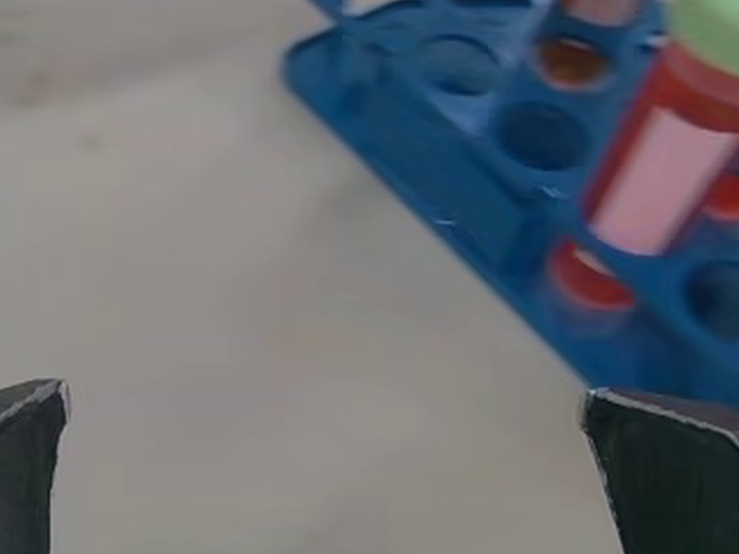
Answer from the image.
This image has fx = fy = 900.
depth from camera for the surface at (23, 441)
[millimetres] Roughly is fine. Number only.
Answer: 80
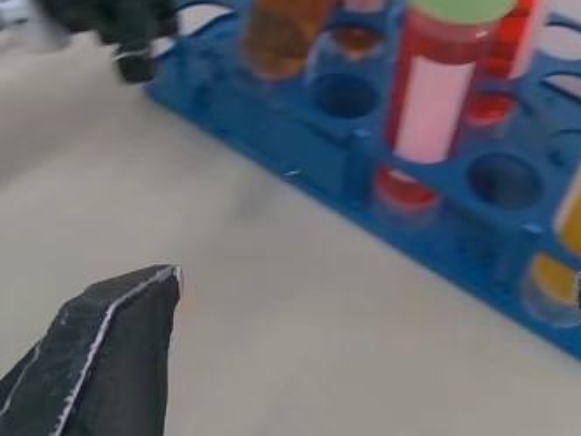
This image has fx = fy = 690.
depth from camera for the surface at (98, 403)
[millimetres] Roughly is fine. Number only.
Answer: 69
